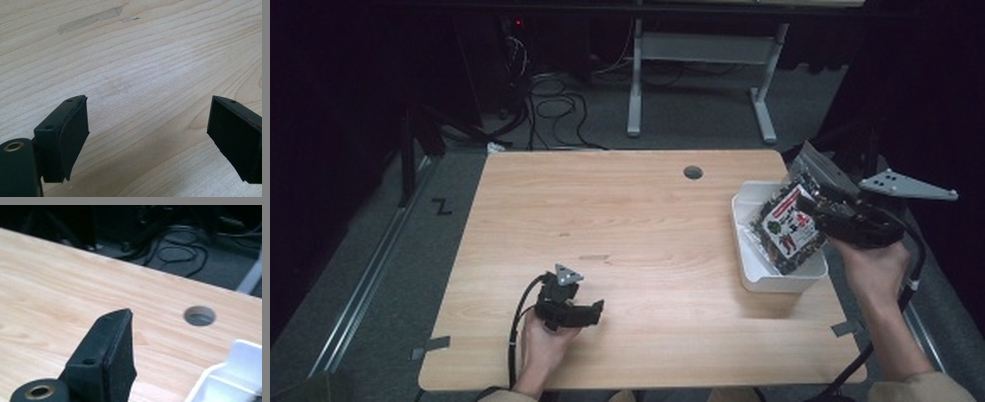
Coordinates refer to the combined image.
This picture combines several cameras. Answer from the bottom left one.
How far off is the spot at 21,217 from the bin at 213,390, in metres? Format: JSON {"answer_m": 1.498}
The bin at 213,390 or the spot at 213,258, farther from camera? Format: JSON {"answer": "spot at 213,258"}
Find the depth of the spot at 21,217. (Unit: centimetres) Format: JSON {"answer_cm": 161.6}
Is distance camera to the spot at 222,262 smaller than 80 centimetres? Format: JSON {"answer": false}
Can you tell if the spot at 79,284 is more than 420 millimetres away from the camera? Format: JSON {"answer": true}
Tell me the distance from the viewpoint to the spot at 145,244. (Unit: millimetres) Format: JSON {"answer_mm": 1897}
